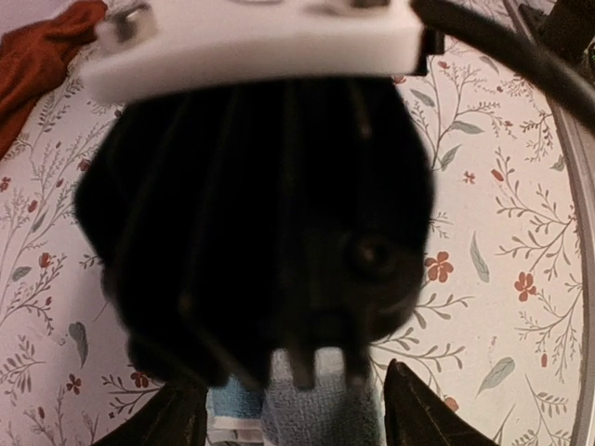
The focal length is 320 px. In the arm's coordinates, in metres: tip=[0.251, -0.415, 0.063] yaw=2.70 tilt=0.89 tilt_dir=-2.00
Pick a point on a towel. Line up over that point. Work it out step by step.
Towel: pixel (60, 41)
Spot straight below the gripper: (298, 371)
Error right in the picture: about -0.256 m
Error up in the picture: about 0.288 m
Picture right, in the arm's axes = (cos(yaw), sin(yaw)) = (cos(2.70), sin(2.70)) = (-0.904, 0.427)
Picture up, in the arm's axes = (-sin(yaw), cos(yaw)) = (-0.427, -0.904)
Move = error right * picture right + error up * picture up = -0.256 * (-0.904, 0.427) + 0.288 * (-0.427, -0.904) = (0.108, -0.370) m
New position = tip + move = (0.251, -0.415) + (0.108, -0.370) = (0.359, -0.785) m
Length of the move = sqrt(0.108^2 + (-0.370)^2) = 0.385 m
Lined up before the move (within 0.02 m)? 0.385 >= 0.02, so no
